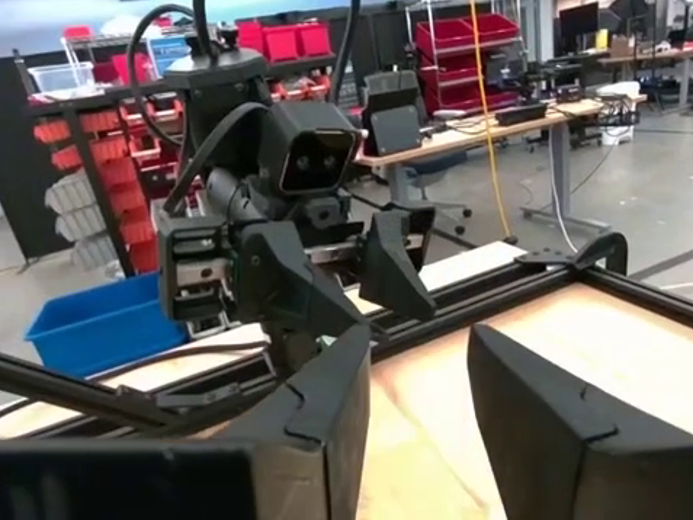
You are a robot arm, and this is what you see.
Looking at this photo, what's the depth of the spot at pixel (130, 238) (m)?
2.39m
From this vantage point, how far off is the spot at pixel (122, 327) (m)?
1.94m
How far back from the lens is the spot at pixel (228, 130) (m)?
0.30m
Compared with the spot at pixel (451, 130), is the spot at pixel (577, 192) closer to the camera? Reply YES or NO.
NO
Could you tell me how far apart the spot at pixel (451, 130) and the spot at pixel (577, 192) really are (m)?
1.73m
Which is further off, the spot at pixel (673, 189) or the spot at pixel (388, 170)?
the spot at pixel (673, 189)
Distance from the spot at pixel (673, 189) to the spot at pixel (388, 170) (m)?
2.29m
